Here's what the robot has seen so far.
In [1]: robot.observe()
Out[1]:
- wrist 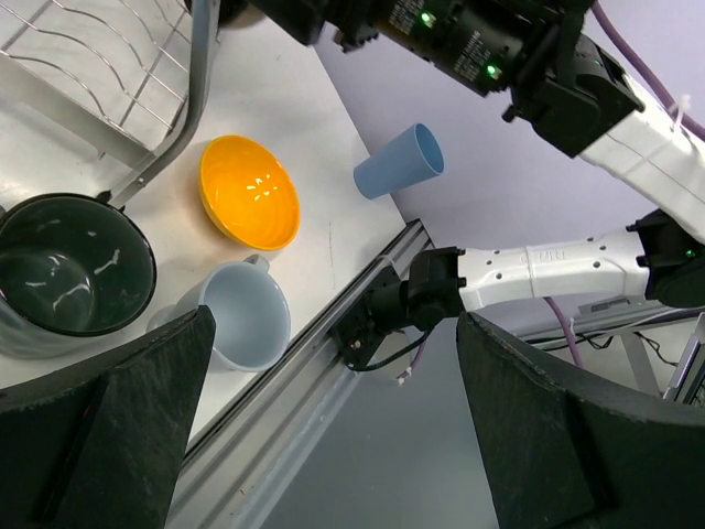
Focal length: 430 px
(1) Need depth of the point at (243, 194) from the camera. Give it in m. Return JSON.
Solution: {"estimate_m": 0.475}
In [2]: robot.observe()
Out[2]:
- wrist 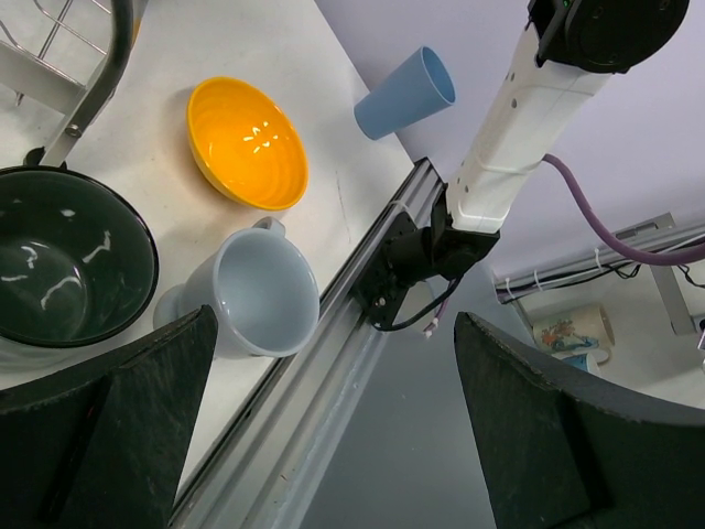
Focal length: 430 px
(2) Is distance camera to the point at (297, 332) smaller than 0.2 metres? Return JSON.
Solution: {"estimate": false}
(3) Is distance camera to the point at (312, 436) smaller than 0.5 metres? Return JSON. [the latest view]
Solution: {"estimate": true}
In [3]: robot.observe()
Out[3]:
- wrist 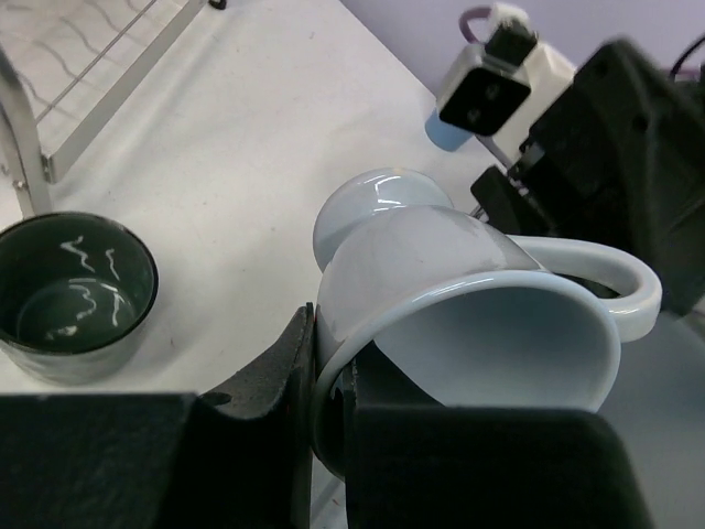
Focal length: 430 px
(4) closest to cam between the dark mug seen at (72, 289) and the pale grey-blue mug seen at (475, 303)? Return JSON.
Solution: {"estimate": "pale grey-blue mug"}
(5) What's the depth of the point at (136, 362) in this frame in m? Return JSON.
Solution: {"estimate_m": 0.318}
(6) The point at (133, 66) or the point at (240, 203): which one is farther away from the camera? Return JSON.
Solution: {"estimate": "point at (240, 203)"}
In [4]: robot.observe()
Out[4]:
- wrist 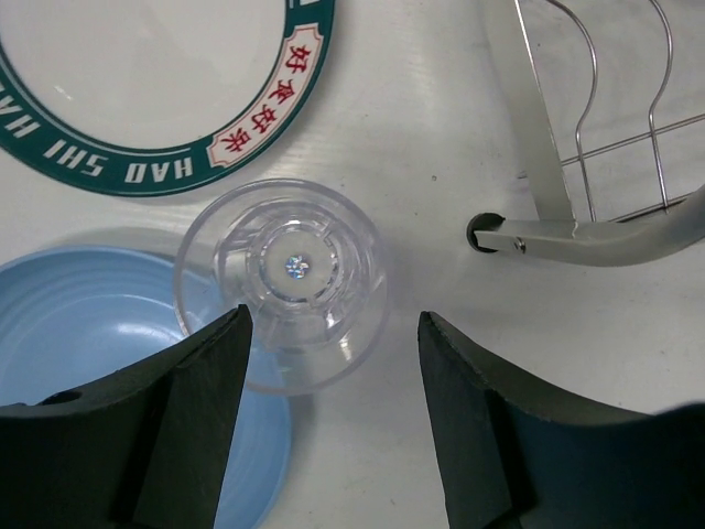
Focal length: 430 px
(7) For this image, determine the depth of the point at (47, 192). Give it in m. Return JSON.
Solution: {"estimate_m": 0.239}
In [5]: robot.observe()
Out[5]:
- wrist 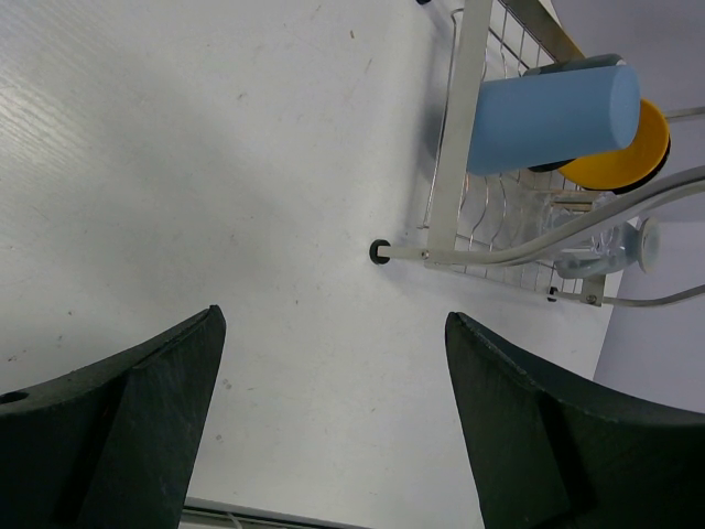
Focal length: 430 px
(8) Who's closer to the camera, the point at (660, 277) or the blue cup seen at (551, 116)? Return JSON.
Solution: {"estimate": "blue cup seen at (551, 116)"}
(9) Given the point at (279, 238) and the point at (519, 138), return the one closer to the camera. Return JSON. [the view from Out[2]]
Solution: {"estimate": "point at (279, 238)"}
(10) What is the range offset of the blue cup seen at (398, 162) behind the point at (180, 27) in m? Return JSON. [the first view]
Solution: {"estimate_m": 0.147}
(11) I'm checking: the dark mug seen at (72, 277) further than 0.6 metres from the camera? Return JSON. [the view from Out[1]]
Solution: {"estimate": false}
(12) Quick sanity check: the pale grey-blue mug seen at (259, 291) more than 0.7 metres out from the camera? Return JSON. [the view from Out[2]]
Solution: {"estimate": false}
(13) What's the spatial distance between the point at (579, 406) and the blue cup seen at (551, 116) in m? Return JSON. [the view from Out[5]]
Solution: {"estimate_m": 0.319}
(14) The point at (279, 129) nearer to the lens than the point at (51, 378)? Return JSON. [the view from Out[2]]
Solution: {"estimate": false}
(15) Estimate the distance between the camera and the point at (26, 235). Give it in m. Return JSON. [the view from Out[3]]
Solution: {"estimate_m": 0.250}
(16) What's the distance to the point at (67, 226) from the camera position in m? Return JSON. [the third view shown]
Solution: {"estimate_m": 0.263}
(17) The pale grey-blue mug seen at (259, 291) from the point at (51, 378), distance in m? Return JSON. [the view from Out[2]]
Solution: {"estimate_m": 0.238}
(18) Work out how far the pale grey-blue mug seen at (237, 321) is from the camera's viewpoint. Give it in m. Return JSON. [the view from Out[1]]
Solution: {"estimate_m": 0.376}
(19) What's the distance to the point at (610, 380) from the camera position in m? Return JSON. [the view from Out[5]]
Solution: {"estimate_m": 0.831}
